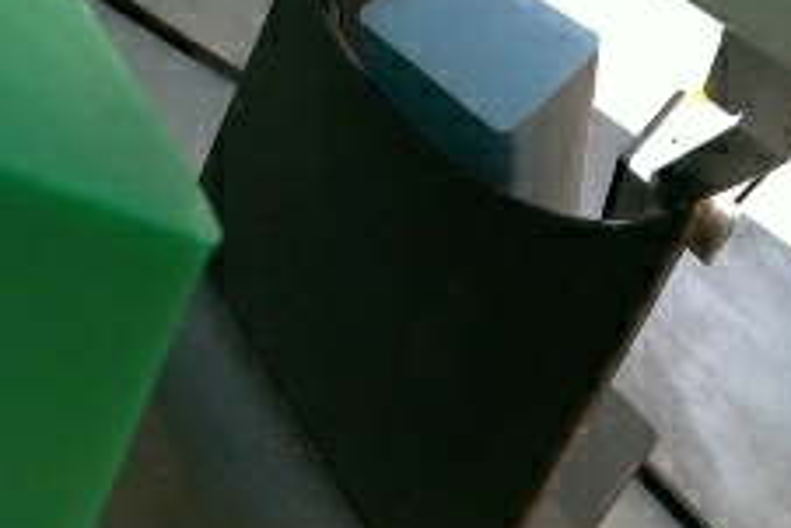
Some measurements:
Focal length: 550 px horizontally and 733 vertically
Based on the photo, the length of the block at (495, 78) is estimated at 0.05 metres.
